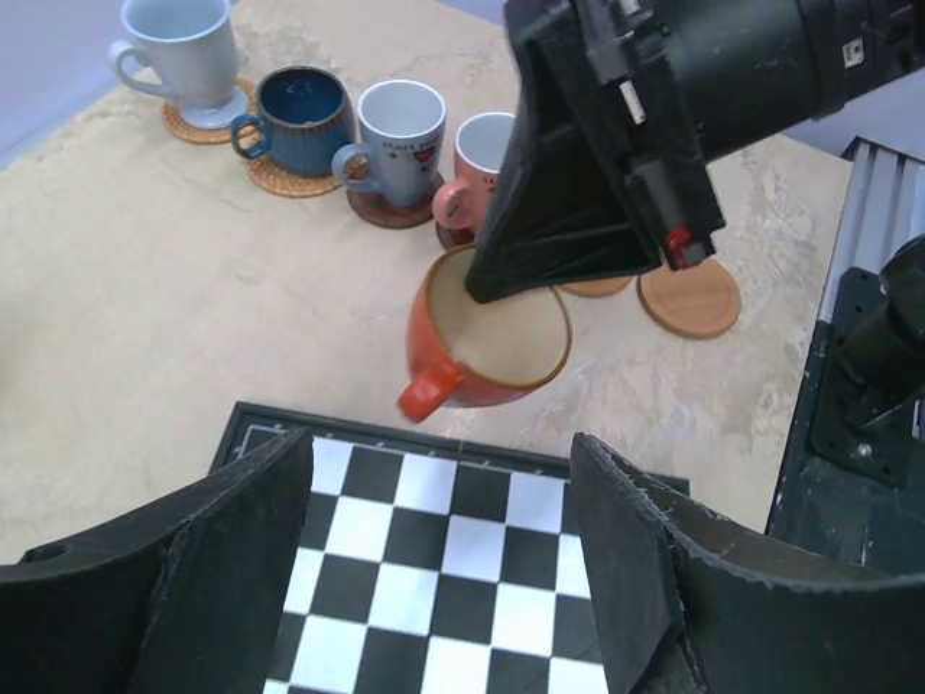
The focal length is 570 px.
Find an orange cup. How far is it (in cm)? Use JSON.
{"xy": [509, 333], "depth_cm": 24.8}
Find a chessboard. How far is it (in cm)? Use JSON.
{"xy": [438, 579], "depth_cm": 34.2}
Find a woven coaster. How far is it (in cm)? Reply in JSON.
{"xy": [175, 123], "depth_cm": 53.7}
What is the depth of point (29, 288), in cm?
44.2
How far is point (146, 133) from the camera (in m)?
0.536
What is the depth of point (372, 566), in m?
0.342
